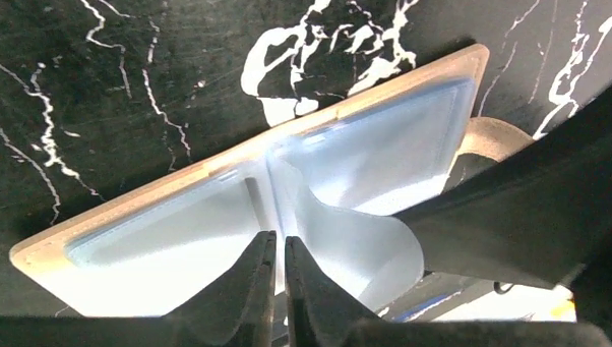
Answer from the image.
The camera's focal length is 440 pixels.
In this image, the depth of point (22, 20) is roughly 3.2 inches.
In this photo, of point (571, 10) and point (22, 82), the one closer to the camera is point (22, 82).
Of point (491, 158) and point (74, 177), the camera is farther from point (491, 158).
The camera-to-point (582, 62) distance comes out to 7.7 inches.
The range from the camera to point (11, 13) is 3.1 inches.
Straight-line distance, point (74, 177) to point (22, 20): 1.7 inches.
